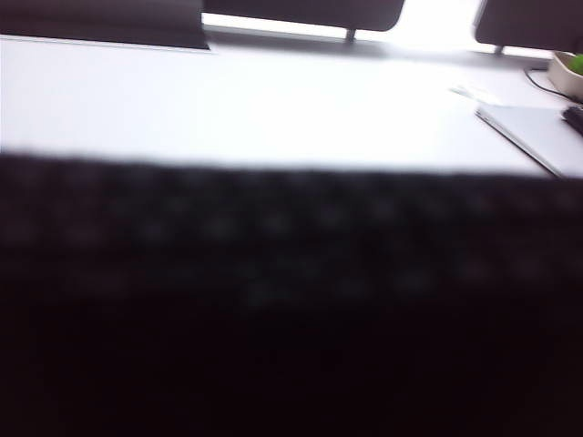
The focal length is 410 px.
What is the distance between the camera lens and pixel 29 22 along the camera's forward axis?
2.000 feet

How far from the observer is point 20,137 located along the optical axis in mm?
401

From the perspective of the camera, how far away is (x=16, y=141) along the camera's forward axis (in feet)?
1.299

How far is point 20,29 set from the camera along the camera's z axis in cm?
59.2

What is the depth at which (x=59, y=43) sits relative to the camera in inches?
23.55

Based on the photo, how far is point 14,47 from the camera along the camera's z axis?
1.845 feet

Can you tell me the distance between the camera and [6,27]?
585mm

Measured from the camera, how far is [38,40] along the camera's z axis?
59.0 cm
